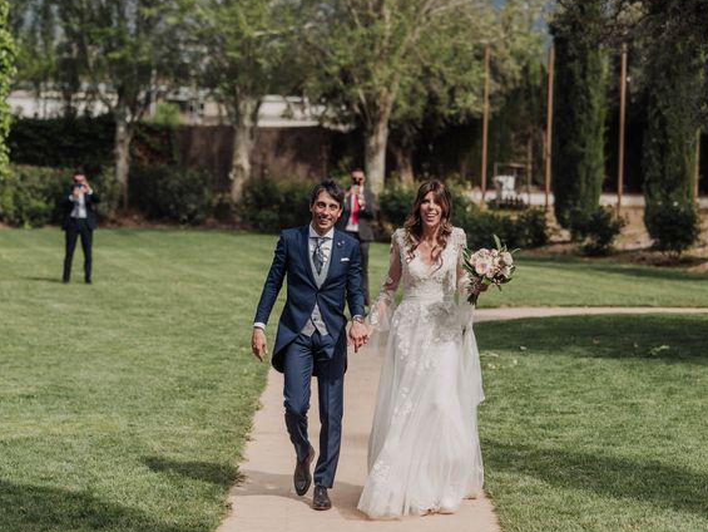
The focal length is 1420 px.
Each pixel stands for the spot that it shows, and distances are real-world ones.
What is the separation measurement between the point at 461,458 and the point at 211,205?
3812cm

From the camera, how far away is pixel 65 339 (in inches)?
664

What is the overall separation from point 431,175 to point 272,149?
5431mm

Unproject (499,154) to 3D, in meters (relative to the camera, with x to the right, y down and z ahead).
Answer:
(4.69, -3.58, 45.79)

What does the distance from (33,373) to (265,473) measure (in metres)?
5.20

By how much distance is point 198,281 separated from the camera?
2656cm

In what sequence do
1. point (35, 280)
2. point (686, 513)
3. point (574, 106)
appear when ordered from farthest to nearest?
point (574, 106), point (35, 280), point (686, 513)

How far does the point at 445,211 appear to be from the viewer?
8.68 m

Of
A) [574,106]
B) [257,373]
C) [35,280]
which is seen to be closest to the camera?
[257,373]

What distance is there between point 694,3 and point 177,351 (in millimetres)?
7133

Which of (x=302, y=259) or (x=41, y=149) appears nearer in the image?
(x=302, y=259)

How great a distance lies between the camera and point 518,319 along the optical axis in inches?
811

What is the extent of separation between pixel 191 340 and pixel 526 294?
899 centimetres

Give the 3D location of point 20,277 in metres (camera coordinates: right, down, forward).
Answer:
(-6.11, 0.22, 26.04)

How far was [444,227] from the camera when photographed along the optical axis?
869 centimetres

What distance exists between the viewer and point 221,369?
48.2 ft

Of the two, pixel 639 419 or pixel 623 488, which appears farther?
pixel 639 419

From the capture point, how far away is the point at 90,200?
80.0 feet

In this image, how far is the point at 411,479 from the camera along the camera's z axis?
324 inches

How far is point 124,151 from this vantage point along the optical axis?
47.0 meters

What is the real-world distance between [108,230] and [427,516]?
35716mm

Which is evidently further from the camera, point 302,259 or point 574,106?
point 574,106

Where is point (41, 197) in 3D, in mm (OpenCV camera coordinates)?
(-9769, -2138, 44506)
